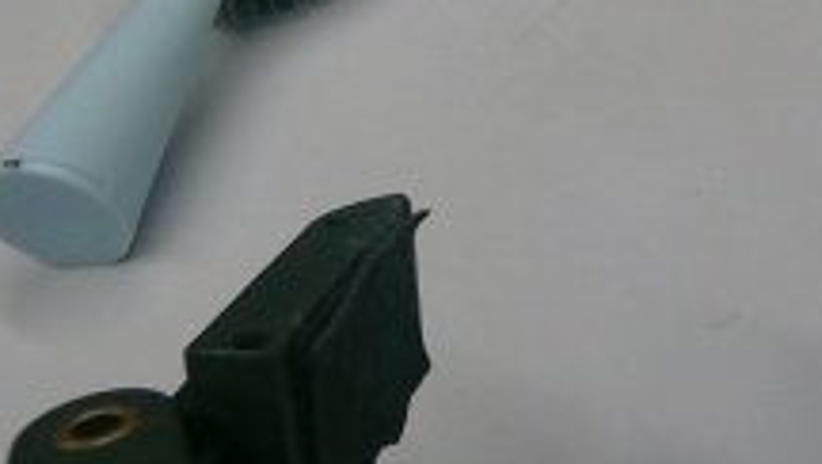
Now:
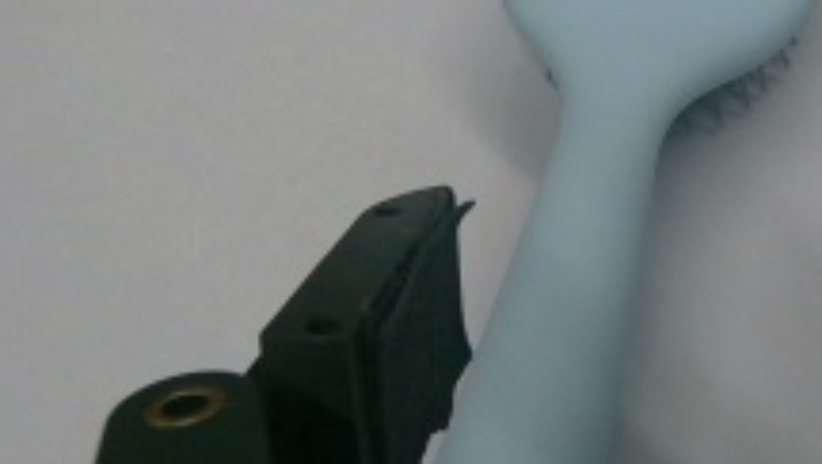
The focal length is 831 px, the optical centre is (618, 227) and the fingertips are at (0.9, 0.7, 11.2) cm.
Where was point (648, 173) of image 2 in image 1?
[209, 3]
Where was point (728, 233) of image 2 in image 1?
[298, 61]
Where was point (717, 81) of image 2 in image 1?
out of view
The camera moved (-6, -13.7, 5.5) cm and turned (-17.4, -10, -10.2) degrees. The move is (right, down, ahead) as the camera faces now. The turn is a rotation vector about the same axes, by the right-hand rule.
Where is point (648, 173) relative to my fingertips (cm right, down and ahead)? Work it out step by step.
Same point in image 1: (209, 3)
Lens distortion: small
Without the rotation = (209, 3) rotated by (17.4, 10, 10.2) degrees = (402, -340)
Parallax in y = -340 − 173 = -513 px
Pixels from centre = -340 − 227 = -567 px
Depth = (focal length × move down − pixels from centre × move ahead) / parallax = (831 × (-13.7) − (-567) × 5.5) / (-513) = (-11384.7 − (-3118.5)) / (-513) = -8266.2 / (-513) = 16.1 cm
Right of the camera = (x − centre x) × depth / focal length = (648 − 618) × 16.1 / 831 = 0.6 cm
Down from the camera = (y − centre y) × depth / focal length = (173 − 227) × 16.1 / 831 = -1.0 cm
From the fingertips = (right, down, depth) − fingertips = (0.6, -1.0, 16.1) − (0.9, 0.7, 11.2) = (-0.3, -1.7, 4.9) cm
Is that point where the fingertips would close? no
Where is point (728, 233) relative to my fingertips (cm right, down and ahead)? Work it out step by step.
Same point in image 1: (298, 61)
Lens distortion: small
Without the rotation = (298, 61) rotated by (17.4, 10, 10.2) degrees = (487, -259)
Parallax in y = -259 − 233 = -492 px
Pixels from centre = -259 − 227 = -486 px
Depth = (focal length × move down − pixels from centre × move ahead) / parallax = (831 × (-13.7) − (-486) × 5.5) / (-492) = (-11384.7 − (-2673)) / (-492) = -8711.7 / (-492) = 17.7 cm
Right of the camera = (x − centre x) × depth / focal length = (728 − 618) × 17.7 / 831 = 2.3 cm
Down from the camera = (y − centre y) × depth / focal length = (233 − 227) × 17.7 / 831 = 0.1 cm
From the fingertips = (right, down, depth) − fingertips = (2.3, 0.1, 17.7) − (0.9, 0.7, 11.2) = (1.4, -0.6, 6.5) cm
Is that point where the fingertips would close? no
